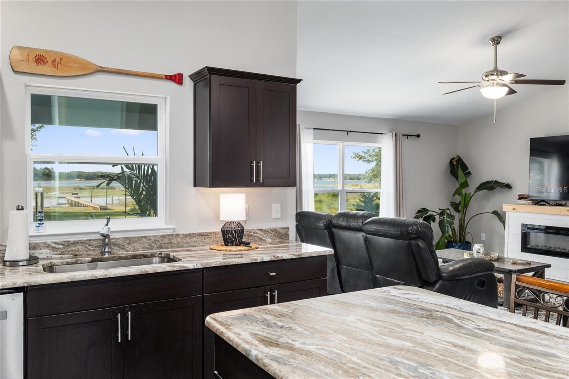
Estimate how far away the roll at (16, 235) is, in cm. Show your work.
Opposite edges: (16, 209), (16, 260)
Physical size ≈ 29.8 cm
Size in the image = 260 - 209 = 51 px
Focal length ≈ 440 px
Distance = focal length · physical size / size in the image = 440 · 29.8 / 51 = 257.1 cm
